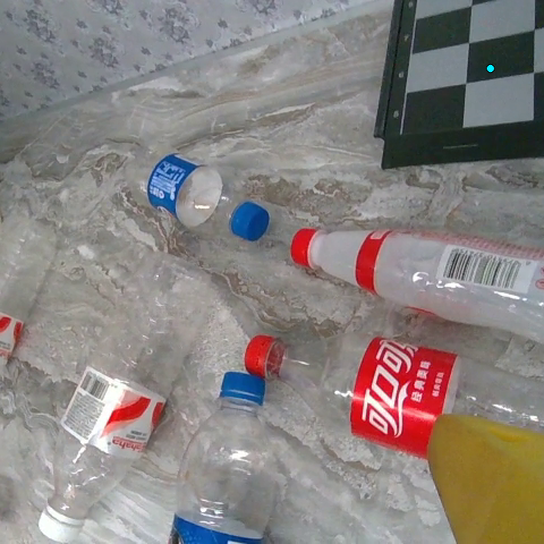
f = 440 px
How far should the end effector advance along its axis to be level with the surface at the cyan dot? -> About 275mm.
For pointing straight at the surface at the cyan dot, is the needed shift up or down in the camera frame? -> Up.
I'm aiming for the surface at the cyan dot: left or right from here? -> Right.
